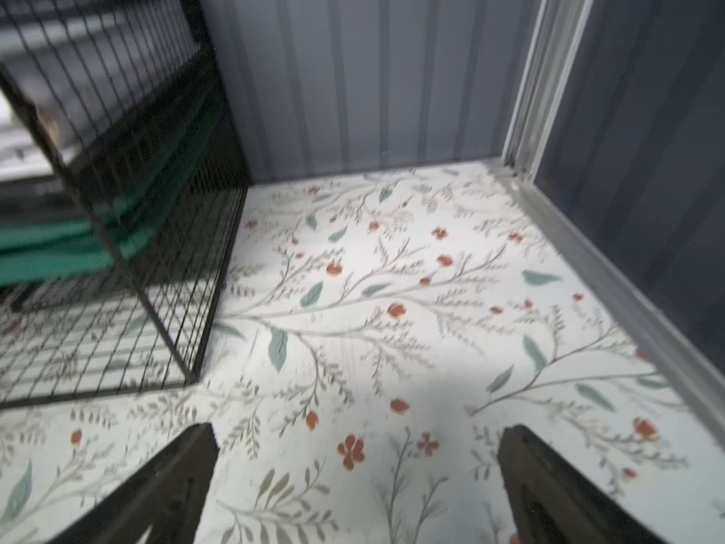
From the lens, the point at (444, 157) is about 464 millimeters away.
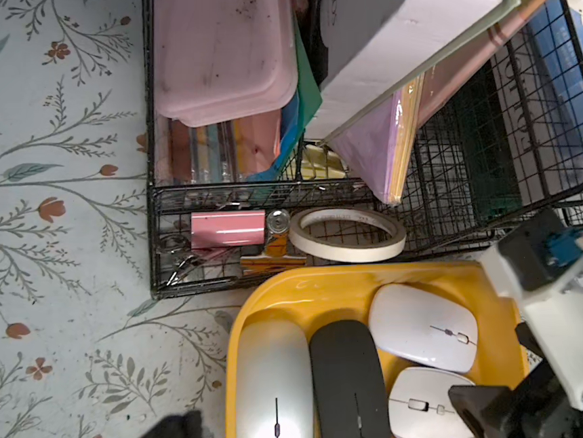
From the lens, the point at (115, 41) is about 397 millimeters away.
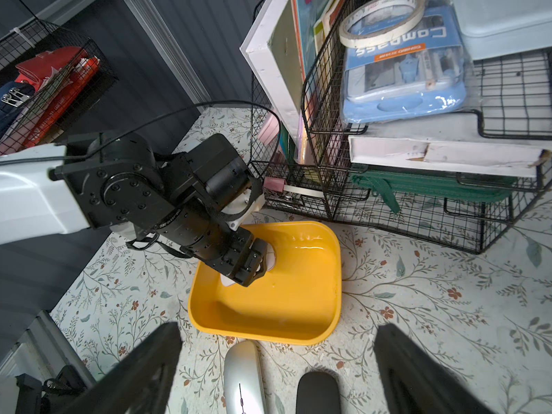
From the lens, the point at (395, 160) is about 265 millimeters away.
